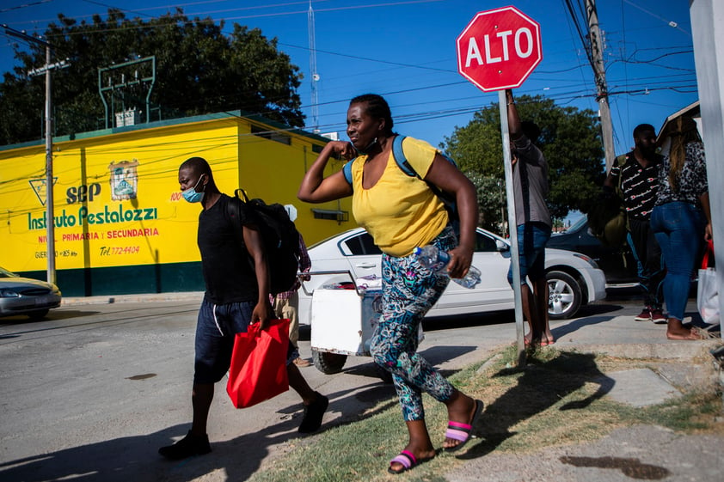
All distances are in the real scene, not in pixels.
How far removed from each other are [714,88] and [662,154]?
239 cm

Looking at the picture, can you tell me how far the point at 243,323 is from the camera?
3.56 m

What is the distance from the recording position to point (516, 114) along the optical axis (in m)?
4.32

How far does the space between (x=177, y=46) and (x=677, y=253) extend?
1190 inches

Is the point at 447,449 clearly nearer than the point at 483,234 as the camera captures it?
Yes

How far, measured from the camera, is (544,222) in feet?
16.0

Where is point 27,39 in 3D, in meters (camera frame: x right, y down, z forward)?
(-10.38, -6.24, 17.89)

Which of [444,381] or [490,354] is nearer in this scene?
[444,381]

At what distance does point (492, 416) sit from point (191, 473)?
1741mm

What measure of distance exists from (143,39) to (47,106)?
36.1 feet

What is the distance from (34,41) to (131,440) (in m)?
19.0

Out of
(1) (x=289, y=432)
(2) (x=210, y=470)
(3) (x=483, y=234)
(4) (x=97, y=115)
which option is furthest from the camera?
(4) (x=97, y=115)

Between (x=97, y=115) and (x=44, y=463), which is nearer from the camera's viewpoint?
(x=44, y=463)

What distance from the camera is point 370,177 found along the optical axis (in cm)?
289

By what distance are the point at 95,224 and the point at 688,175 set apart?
2159cm

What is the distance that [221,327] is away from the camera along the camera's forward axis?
11.8ft

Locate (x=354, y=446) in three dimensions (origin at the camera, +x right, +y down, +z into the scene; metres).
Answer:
(-0.04, 1.14, 3.20)

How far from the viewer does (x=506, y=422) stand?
318 centimetres

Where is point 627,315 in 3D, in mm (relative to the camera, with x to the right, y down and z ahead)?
(3360, 948, 7309)

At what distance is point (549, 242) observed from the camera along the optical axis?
10492 mm

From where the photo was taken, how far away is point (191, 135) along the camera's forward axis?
68.0ft

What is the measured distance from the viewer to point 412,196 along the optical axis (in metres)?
2.71

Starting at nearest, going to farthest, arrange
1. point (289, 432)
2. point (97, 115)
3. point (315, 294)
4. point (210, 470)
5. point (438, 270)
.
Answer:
1. point (438, 270)
2. point (210, 470)
3. point (289, 432)
4. point (315, 294)
5. point (97, 115)
